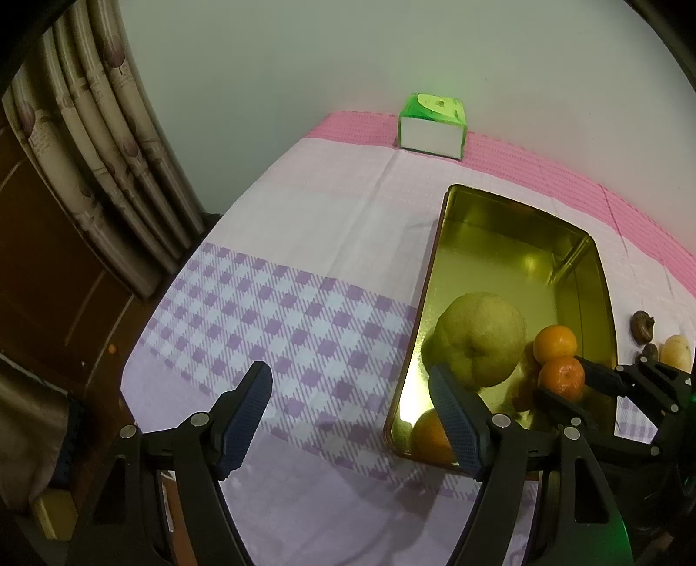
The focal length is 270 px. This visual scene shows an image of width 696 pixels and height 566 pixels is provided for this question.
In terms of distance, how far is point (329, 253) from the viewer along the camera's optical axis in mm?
245

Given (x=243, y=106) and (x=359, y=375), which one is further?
(x=243, y=106)

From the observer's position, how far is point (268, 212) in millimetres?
282

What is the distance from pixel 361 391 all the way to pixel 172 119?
0.90m

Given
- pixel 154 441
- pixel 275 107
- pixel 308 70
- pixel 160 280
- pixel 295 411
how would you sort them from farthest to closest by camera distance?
pixel 160 280
pixel 275 107
pixel 308 70
pixel 295 411
pixel 154 441

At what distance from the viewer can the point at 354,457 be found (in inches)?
6.17

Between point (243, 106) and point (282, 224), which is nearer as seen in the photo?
point (282, 224)

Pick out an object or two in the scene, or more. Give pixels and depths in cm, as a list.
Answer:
- pear (479, 340): 13.8 cm
- held mandarin (561, 378): 13.7 cm

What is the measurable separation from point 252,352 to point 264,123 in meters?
0.56

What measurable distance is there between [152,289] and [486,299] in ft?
3.49

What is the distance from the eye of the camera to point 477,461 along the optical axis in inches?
2.42

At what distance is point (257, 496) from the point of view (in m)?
0.14

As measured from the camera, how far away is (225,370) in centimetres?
19.3

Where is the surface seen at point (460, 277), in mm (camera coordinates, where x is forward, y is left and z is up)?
(222, -98, 15)

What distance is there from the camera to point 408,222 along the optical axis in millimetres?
261

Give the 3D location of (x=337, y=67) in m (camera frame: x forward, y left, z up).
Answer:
(0.358, 0.020, 0.413)

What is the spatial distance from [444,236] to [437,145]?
0.558ft

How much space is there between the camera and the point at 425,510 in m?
0.13
